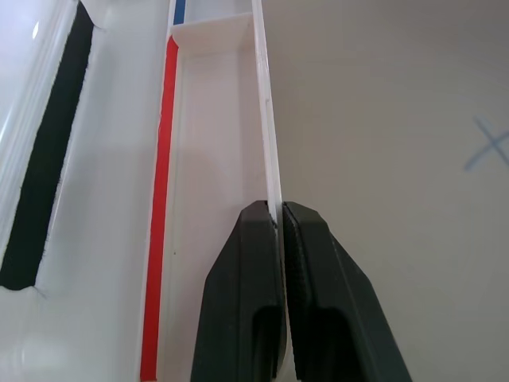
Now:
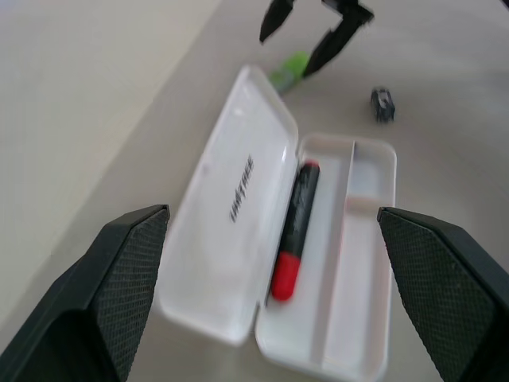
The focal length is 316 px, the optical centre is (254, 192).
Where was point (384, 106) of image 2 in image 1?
out of view
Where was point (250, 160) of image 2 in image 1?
out of view
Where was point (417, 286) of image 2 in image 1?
on the gripper
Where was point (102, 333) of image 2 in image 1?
on the gripper
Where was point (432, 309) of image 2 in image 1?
on the gripper
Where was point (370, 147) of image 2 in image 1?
out of view
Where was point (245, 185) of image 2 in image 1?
out of view
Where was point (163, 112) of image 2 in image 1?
out of view
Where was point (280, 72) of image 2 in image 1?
out of view
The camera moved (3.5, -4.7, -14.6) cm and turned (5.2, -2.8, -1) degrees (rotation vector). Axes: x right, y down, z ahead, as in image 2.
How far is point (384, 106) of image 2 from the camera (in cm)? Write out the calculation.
Same point in image 1: out of view, so can't triangulate
Estimated depth ≈ 30.4 cm
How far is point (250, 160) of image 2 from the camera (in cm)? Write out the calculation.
Same point in image 1: out of view, so can't triangulate
Estimated depth ≈ 23.4 cm
